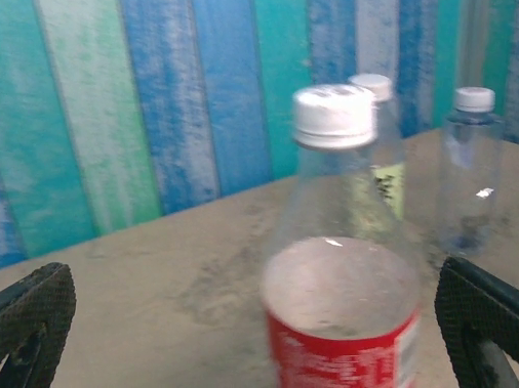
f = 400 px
[INFO] 3D dist the smooth white plastic cap seen at (334,114) to the green-yellow label seen at (389,177) (cm): 29.3
[INFO] the smooth white plastic cap seen at (334,114) width (real) (cm): 2.8
[INFO] farther of the green-yellow label and the red-labelled bottle: green-yellow label
